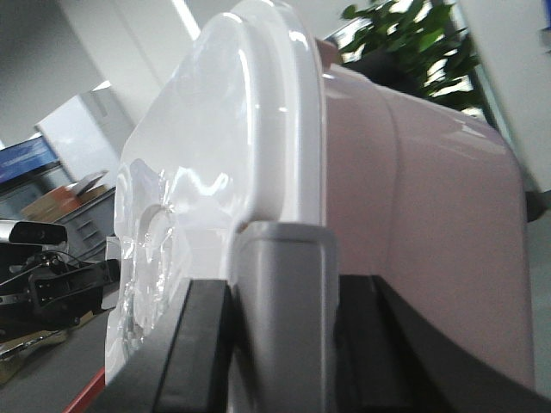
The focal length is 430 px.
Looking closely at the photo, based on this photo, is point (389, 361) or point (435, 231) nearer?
point (389, 361)

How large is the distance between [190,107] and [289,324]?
119 mm

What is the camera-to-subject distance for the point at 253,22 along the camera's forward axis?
15.2 cm

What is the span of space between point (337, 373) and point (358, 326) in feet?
0.034

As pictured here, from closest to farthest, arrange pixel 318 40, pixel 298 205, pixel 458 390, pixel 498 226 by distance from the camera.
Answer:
1. pixel 458 390
2. pixel 298 205
3. pixel 318 40
4. pixel 498 226

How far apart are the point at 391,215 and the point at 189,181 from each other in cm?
7.9

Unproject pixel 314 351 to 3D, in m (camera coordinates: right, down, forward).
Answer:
(0.008, 0.034, 0.092)

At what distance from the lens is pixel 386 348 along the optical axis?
3.38 inches

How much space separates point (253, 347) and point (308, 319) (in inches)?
0.56

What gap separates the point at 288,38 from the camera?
0.138m

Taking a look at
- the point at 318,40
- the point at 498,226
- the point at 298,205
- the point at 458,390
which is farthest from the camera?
the point at 498,226

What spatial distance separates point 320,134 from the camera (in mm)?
121

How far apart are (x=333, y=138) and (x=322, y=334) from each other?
2.83 inches

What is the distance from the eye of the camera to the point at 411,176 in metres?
0.163

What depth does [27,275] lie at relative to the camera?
0.415 meters

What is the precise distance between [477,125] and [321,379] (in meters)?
0.174

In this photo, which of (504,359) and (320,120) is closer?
(320,120)

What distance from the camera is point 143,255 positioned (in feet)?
0.737

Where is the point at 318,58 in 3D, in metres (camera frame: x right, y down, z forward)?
(0.014, -0.044, 0.142)

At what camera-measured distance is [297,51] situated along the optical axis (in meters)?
0.134

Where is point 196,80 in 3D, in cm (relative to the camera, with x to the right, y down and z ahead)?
(-3.4, -4.8, 18.5)

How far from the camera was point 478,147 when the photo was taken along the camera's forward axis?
0.652 ft

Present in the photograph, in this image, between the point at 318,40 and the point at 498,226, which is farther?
the point at 498,226
